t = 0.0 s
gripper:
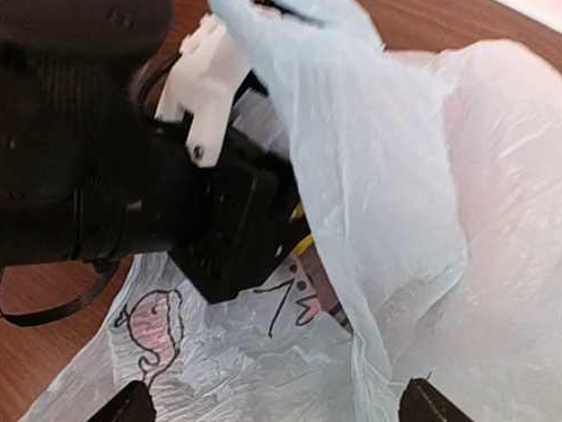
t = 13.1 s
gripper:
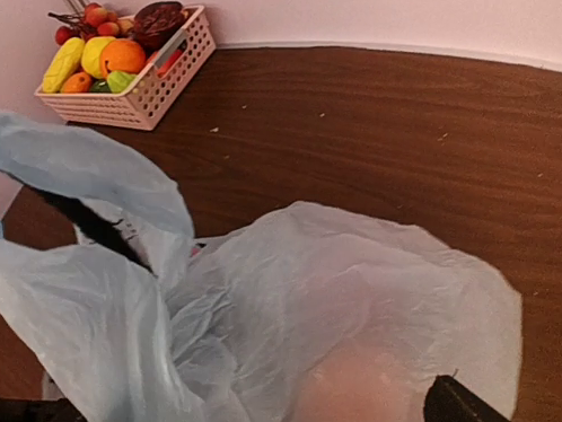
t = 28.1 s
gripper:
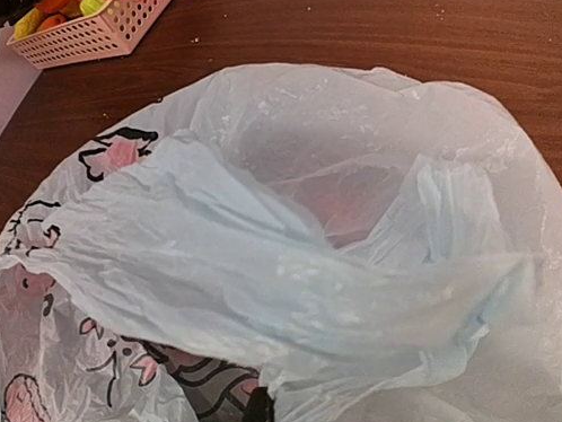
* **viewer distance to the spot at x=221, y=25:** 16.4 in
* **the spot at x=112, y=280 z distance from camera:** 5.2 in
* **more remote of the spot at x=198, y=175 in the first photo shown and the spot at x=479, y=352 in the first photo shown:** the spot at x=479, y=352 in the first photo shown
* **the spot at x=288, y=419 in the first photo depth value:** 8.6 in
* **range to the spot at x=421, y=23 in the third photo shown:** 12.6 in
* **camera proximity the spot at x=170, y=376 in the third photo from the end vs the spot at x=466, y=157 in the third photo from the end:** the spot at x=170, y=376 in the third photo from the end
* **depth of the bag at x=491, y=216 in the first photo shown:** 10.4 in
